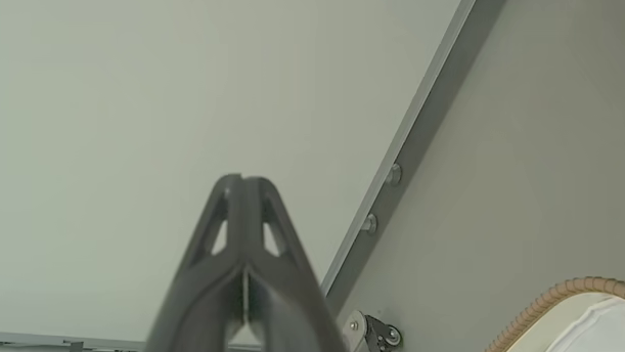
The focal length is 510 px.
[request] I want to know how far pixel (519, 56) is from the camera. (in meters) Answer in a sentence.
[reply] The estimated depth of pixel (519, 56) from the camera is 0.689 m.
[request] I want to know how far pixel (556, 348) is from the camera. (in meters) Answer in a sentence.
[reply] The estimated depth of pixel (556, 348) from the camera is 0.460 m.
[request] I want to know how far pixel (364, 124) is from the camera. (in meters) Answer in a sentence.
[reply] The estimated depth of pixel (364, 124) from the camera is 0.753 m.
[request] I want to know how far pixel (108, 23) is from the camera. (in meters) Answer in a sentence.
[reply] The estimated depth of pixel (108, 23) from the camera is 0.569 m.
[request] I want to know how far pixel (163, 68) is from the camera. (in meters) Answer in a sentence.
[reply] The estimated depth of pixel (163, 68) from the camera is 0.620 m.
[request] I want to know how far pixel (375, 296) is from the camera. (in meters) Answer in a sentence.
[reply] The estimated depth of pixel (375, 296) from the camera is 0.909 m.
